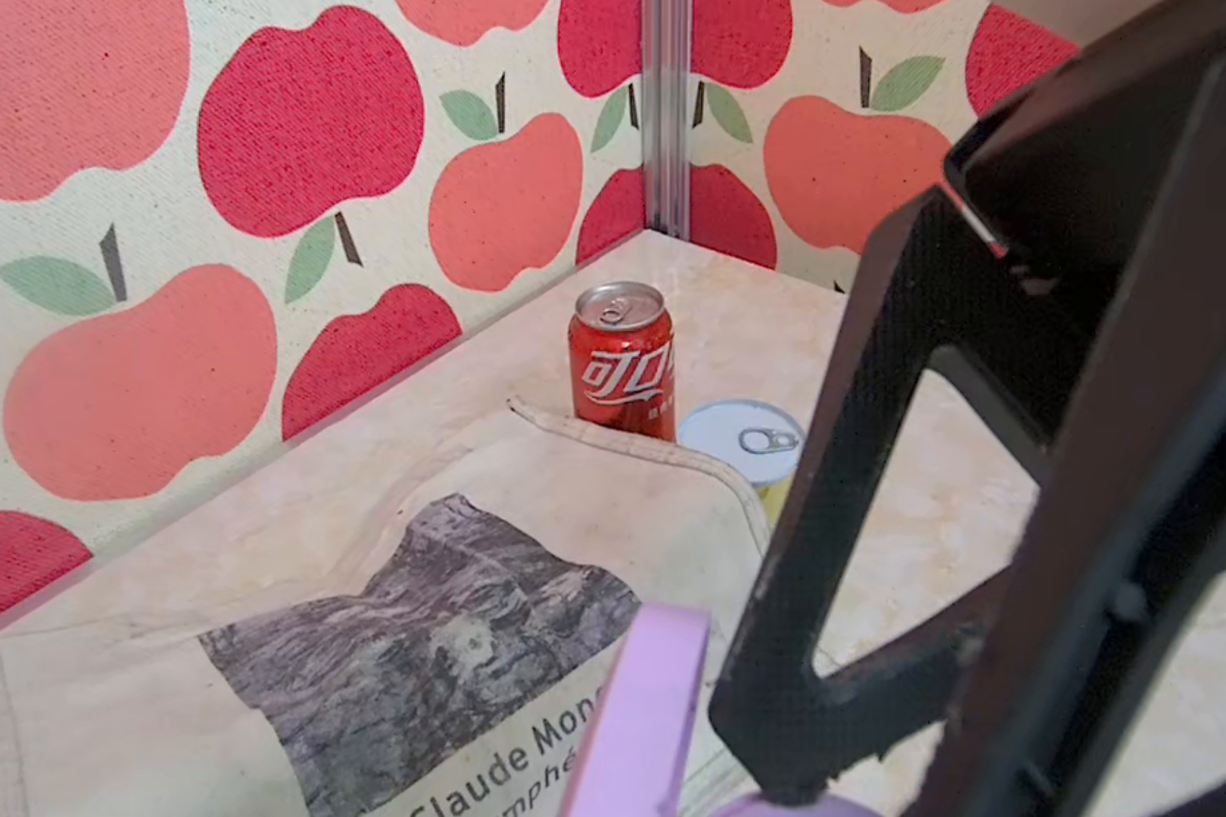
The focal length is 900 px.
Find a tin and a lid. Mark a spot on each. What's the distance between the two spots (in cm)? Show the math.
Tin: pixel (619, 323), depth ≈ 52.9 cm
Lid: pixel (735, 429), depth ≈ 52.8 cm
Difference across the image ≈ 9.0 cm
Depth difference = 52.9 - 52.8 = 0.1 cm
Distance = sqrt(difference across the image^2 + depth difference^2) = sqrt(9.0^2 + 0.1^2) = 9.0 cm
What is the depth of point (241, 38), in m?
0.586
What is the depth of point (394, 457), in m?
0.639
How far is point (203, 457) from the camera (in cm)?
65.0
